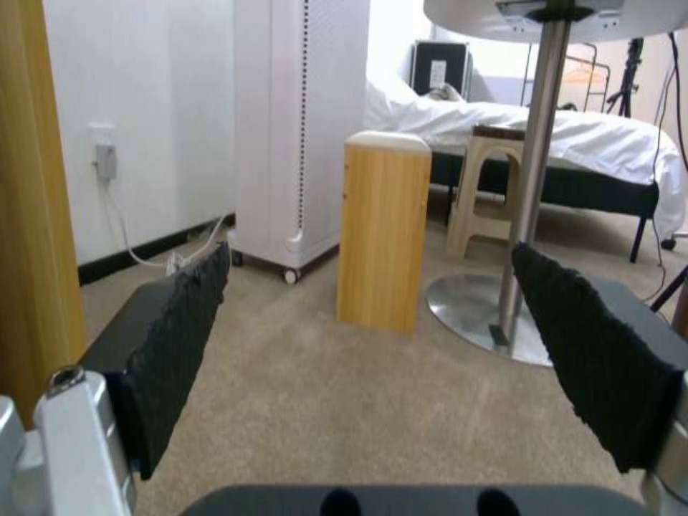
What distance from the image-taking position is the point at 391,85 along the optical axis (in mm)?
2108

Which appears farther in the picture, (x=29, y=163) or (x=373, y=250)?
(x=373, y=250)

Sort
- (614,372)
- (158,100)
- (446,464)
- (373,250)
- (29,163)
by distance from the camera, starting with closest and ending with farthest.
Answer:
(614,372) → (29,163) → (446,464) → (373,250) → (158,100)

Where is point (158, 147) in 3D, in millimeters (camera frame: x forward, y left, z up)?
(1280, 703, 308)

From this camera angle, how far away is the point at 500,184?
168.0 centimetres

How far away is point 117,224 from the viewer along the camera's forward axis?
46.31 inches

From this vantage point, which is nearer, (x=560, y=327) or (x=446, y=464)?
(x=560, y=327)

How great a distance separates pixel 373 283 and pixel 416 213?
0.617 ft

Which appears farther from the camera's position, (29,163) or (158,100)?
(158,100)

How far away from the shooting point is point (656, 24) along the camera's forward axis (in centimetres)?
84.9

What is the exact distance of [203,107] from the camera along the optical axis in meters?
1.444

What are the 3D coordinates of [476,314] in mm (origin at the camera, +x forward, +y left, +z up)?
(1077, -404, -133)

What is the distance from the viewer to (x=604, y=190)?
1798 millimetres

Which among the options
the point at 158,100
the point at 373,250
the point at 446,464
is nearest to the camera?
the point at 446,464

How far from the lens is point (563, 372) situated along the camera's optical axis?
10.0 centimetres

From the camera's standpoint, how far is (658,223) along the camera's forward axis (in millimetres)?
1731

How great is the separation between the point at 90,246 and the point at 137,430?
1297 mm

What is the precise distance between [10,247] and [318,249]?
3.028 feet

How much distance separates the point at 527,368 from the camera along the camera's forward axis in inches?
34.18

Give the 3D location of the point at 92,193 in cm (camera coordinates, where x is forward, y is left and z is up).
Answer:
(108.8, 81.1, 15.5)

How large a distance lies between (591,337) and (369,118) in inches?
83.80

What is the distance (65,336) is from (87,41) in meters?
0.907

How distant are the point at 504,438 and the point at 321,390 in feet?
1.222
